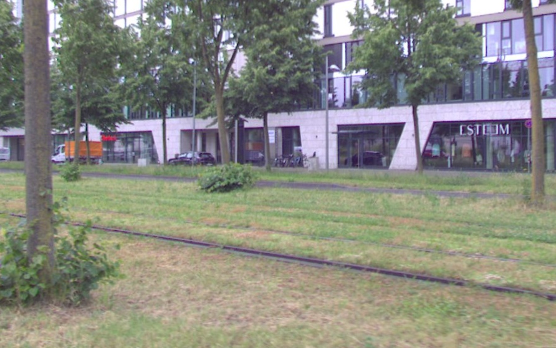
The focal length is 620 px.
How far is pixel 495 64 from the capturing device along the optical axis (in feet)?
131

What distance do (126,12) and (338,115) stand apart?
32.0 metres

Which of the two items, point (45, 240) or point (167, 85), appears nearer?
point (45, 240)

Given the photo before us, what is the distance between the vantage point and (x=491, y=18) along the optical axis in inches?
1561

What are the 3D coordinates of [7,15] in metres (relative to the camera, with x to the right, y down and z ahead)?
(-14.02, -8.01, 32.47)

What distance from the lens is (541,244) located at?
8962mm

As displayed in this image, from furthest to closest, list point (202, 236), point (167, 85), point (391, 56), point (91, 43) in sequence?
point (167, 85) > point (391, 56) > point (91, 43) > point (202, 236)

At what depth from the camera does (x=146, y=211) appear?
15.6 metres

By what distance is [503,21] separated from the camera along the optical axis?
39.2 metres

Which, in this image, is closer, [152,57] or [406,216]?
[406,216]

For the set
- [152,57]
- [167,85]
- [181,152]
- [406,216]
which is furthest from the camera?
[181,152]

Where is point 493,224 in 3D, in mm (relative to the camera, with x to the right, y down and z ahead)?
(4161, 945, 11874)

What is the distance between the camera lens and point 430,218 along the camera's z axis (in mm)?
13125

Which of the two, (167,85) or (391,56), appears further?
(167,85)

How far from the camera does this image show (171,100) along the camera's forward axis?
1582 inches

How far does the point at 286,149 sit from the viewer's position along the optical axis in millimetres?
54549

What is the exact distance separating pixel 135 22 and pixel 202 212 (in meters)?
57.5

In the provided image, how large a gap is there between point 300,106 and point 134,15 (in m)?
39.8

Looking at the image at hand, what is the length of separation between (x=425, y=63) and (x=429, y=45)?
728 mm

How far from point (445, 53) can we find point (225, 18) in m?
11.5

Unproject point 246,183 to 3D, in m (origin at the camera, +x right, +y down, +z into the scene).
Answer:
(-0.99, 0.27, 20.32)

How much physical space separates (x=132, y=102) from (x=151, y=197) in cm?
2186

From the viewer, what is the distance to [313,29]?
66.4 ft
